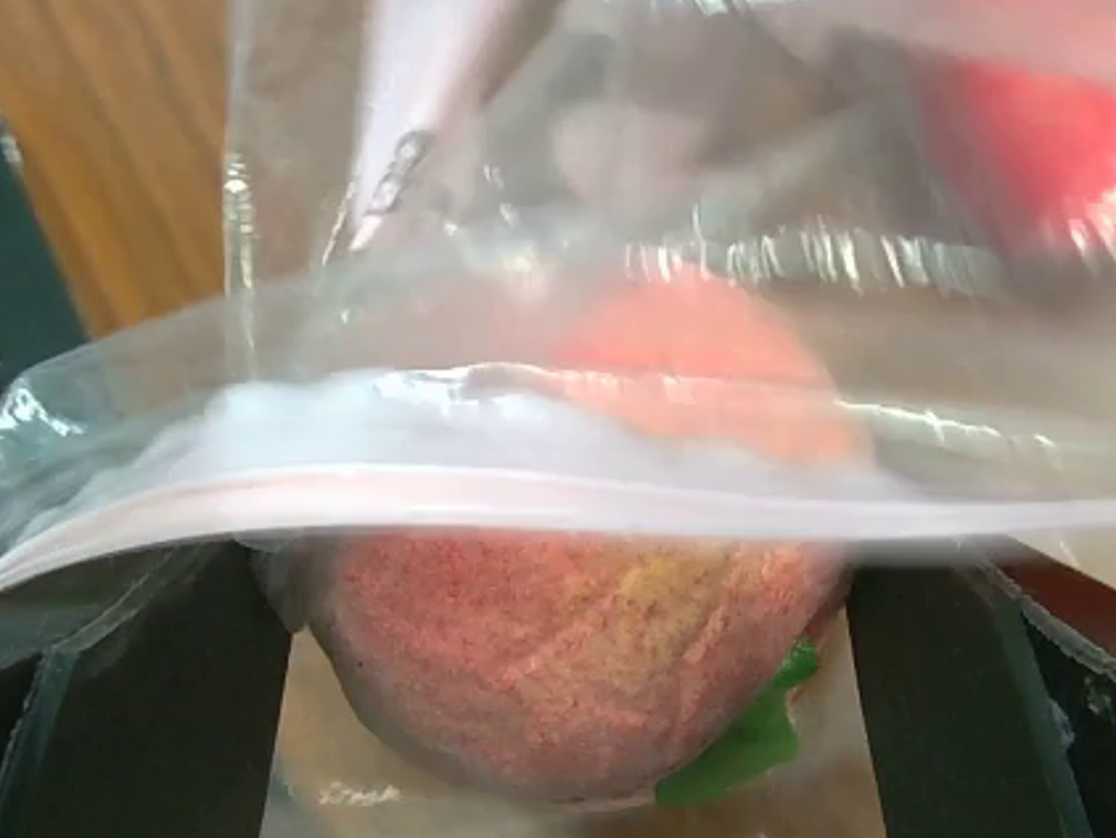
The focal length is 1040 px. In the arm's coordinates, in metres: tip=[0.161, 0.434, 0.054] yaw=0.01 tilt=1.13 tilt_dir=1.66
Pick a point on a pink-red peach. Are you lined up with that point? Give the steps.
Pink-red peach: pixel (564, 633)
Where the gripper would land if it went straight down: (614, 502)
Offset right in the picture ≈ 0.005 m (measured in the arm's xy plane; from this camera angle, the point appears left of the landing spot)
Offset up in the picture ≈ -0.021 m
Picture right, in the arm's axes = (cos(yaw), sin(yaw)) = (cos(0.01), sin(0.01)) = (1.000, 0.010)
Picture up, in the arm's axes = (-sin(yaw), cos(yaw)) = (-0.010, 1.000)
Move = offset right × picture right + offset up × picture up = 0.005 × (1.000, 0.010) + (-0.021) × (-0.010, 1.000) = (0.005, -0.021) m
Goal = tip + move = (0.161, 0.434) + (0.005, -0.021) = (0.166, 0.413) m
Distance to move = √(0.005² + (-0.021)²) = 0.022 m
Lined up (within 0.02 m)? 0.022 ≥ 0.02, so no
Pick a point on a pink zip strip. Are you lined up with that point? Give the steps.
Pink zip strip: pixel (514, 485)
Where the gripper would land if it went straight down: (614, 502)
Offset right in the picture ≈ 0.001 m
Offset up in the picture ≈ -0.006 m
Picture right, in the arm's axes = (cos(yaw), sin(yaw)) = (cos(0.01), sin(0.01)) = (1.000, 0.010)
Picture up, in the arm's axes = (-sin(yaw), cos(yaw)) = (-0.010, 1.000)
Move = offset right × picture right + offset up × picture up = 0.001 × (1.000, 0.010) + (-0.006) × (-0.010, 1.000) = (0.001, -0.006) m
Goal = tip + move = (0.161, 0.434) + (0.001, -0.006) = (0.162, 0.428) m
Distance to move = √(0.001² + (-0.006)²) = 0.006 m
Lined up (within 0.02 m)? 0.006 < 0.02, so yes
